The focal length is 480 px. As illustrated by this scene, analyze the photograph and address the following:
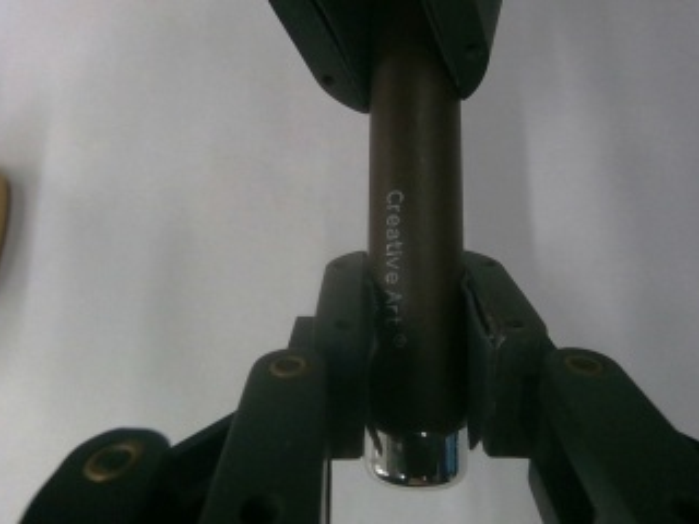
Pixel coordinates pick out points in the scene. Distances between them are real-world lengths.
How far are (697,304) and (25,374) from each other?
0.231 metres

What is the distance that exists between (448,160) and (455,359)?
0.114ft

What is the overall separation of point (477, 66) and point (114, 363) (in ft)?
0.526

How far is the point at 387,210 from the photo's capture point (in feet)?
0.274

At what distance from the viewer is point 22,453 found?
0.183m

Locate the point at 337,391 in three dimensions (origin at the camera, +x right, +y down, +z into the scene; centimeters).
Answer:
(-0.2, 2.0, 7.2)

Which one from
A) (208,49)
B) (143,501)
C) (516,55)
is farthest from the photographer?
(208,49)

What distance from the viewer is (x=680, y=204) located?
0.121 meters

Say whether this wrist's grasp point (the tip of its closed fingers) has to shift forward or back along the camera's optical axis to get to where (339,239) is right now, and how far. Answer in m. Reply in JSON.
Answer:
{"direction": "forward", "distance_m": 0.041}

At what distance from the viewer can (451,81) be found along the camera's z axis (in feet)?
0.280

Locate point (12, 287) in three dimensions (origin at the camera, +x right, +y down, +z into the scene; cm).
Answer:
(-14.2, 1.1, 20.3)

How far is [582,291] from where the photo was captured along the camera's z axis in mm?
125

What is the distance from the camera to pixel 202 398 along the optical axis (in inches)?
6.30

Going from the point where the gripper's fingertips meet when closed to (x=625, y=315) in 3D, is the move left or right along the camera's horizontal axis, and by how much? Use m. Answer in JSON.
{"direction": "right", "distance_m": 0.058}

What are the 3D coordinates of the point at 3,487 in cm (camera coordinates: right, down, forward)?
(-13.1, 8.6, 18.2)

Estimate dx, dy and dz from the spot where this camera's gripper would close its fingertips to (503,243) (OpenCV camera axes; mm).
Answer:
(31, -13, 22)

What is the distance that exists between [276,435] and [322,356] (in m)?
0.017

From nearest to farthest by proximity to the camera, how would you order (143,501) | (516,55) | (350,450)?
1. (143,501)
2. (350,450)
3. (516,55)

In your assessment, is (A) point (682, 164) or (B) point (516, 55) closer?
(A) point (682, 164)

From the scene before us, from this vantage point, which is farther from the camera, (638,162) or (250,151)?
(250,151)

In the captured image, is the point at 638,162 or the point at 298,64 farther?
the point at 298,64

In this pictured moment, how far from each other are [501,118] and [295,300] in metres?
0.086

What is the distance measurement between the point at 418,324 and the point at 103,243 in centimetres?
15.6

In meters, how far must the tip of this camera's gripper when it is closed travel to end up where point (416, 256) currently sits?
0.033

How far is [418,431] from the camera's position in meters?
0.077

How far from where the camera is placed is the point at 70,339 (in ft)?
0.609

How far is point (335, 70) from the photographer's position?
0.086m
